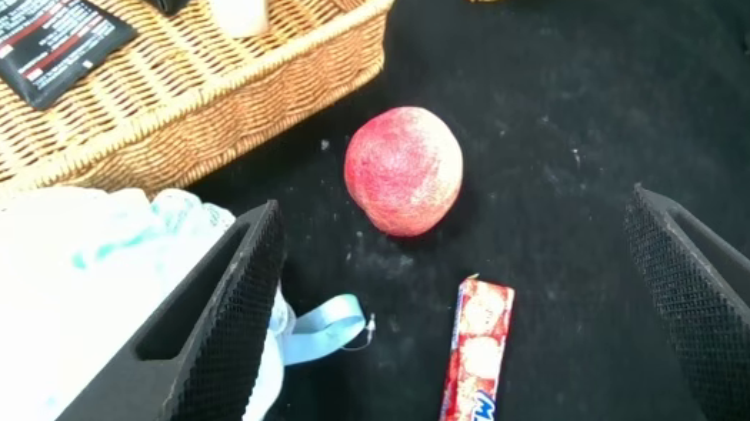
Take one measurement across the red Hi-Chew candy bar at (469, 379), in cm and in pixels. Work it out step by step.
Real span ≈ 2.7 cm
Edge pixels: (447, 376), (498, 384)
Span in pixels = √((498 − 447)² + (384 − 376)²) = 52 px
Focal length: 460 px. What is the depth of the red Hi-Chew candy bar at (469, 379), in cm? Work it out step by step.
Depth = focal length × real span ÷ span in pixels = 460 × 2.7 ÷ 52 = 23.9 cm
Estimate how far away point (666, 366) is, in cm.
28.4
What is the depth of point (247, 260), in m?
0.095
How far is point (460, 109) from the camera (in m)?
0.333
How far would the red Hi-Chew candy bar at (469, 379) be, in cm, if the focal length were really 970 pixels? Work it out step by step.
Depth = focal length × real span ÷ span in pixels = 970 × 2.7 ÷ 52 = 50.4 cm
